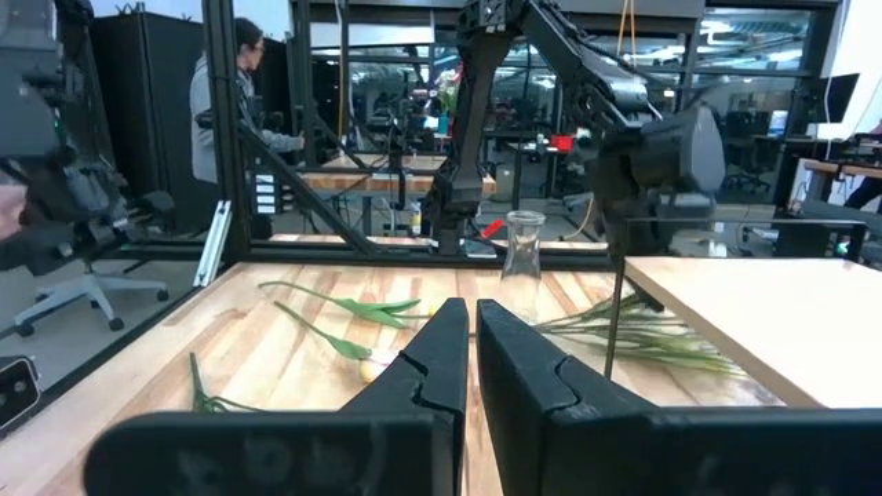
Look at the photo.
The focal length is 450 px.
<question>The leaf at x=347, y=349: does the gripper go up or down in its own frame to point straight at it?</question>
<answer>down</answer>
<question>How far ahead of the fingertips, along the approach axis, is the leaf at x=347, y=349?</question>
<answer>31.9 centimetres</answer>
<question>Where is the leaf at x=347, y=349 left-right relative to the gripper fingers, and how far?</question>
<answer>11.0 centimetres left</answer>
